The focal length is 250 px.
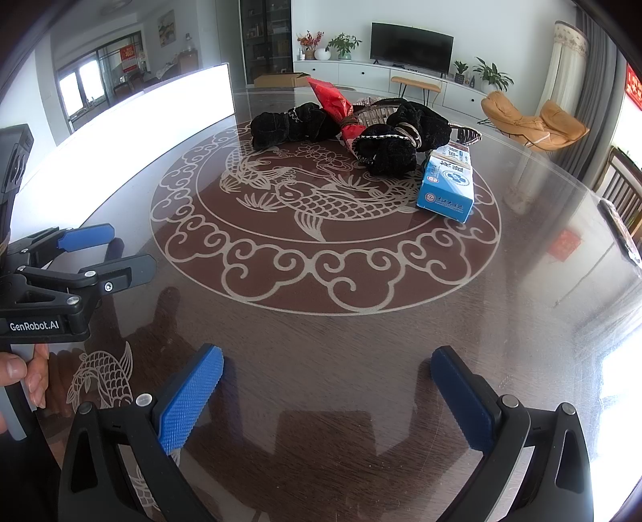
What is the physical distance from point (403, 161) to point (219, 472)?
239 millimetres

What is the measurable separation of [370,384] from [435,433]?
41 millimetres

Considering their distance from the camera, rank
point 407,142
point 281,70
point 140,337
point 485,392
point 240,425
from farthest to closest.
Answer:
point 281,70 → point 407,142 → point 140,337 → point 240,425 → point 485,392

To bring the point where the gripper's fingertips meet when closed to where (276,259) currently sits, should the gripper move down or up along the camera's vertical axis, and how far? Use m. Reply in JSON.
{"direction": "up", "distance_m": 0.047}

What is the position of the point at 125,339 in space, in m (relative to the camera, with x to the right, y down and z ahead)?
(-0.125, 0.040, 0.114)

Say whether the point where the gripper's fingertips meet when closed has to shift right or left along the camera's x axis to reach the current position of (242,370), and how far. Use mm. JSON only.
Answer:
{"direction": "left", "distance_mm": 41}

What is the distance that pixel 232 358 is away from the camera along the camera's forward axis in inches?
4.45

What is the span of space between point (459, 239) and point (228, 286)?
0.162m

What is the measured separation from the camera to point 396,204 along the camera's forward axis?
0.601 ft

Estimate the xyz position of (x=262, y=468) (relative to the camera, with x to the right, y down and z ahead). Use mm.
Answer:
(-28, 85, 82)

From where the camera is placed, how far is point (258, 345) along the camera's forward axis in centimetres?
11.8

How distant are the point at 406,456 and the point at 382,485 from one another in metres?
0.018

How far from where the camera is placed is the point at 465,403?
0.071 m

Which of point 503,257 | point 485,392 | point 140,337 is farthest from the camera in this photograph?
point 503,257

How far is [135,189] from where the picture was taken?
21.6 centimetres

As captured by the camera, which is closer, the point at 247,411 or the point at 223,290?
the point at 247,411

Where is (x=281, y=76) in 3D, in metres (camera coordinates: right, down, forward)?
(-0.489, -2.216, 2.057)

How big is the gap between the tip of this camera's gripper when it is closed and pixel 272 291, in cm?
4.2

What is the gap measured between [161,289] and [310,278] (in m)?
0.099

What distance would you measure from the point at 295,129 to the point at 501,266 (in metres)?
0.238

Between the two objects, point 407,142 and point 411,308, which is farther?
point 407,142

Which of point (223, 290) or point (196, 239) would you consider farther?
point (196, 239)

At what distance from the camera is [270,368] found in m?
0.111

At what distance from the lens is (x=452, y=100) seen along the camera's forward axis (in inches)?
69.82

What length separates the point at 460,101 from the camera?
1.735 meters

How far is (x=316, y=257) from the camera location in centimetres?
15.1

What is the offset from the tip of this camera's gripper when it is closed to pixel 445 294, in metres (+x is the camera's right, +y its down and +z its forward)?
(0.070, -0.026, 0.006)
